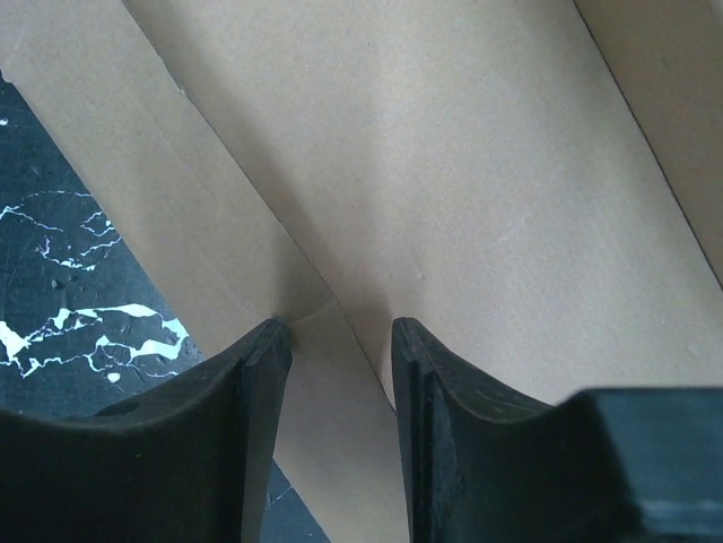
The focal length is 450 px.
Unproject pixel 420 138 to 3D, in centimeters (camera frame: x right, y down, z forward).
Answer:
(2.1, -4.9, 15.9)

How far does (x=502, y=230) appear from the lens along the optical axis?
163 millimetres

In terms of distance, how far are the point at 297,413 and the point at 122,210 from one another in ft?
0.311

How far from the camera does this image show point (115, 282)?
0.160m

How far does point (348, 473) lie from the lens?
0.543 feet

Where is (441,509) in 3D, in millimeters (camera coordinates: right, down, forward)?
(14, 40, 76)

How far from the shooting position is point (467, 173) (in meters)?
0.160

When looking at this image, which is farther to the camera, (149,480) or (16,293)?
(16,293)

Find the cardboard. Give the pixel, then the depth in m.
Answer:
[452, 147], 0.159 m

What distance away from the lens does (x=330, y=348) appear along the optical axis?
0.527 feet

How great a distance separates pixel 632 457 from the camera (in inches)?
1.28

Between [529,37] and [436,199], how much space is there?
6.5 centimetres

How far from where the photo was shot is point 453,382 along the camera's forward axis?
0.286 ft

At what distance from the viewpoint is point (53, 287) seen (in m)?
0.159

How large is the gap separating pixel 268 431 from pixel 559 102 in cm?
14.7

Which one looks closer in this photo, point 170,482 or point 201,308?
point 170,482

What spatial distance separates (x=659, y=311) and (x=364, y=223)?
0.384 feet
